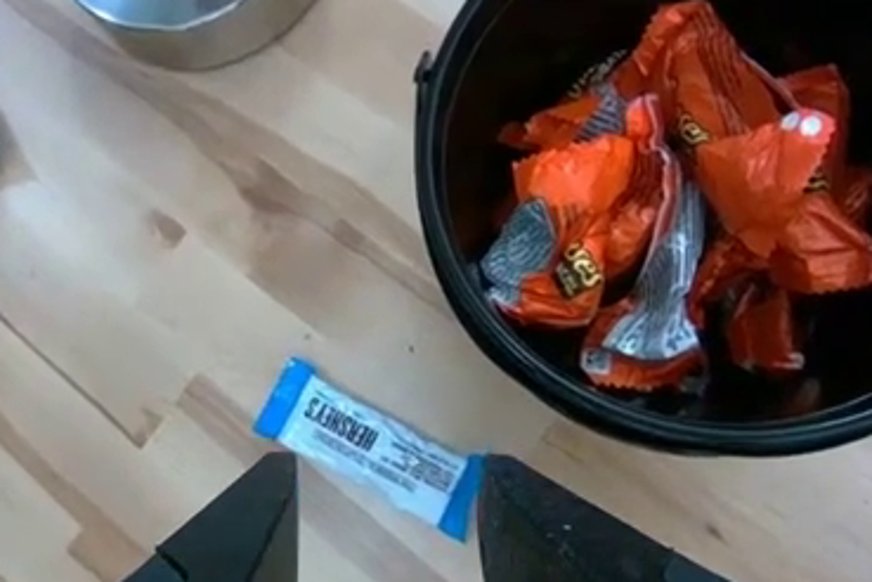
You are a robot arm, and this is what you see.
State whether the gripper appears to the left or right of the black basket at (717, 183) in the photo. Left.
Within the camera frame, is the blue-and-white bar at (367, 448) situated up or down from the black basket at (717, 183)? Down.
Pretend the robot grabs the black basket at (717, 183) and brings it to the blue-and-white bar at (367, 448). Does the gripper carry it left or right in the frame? Left.
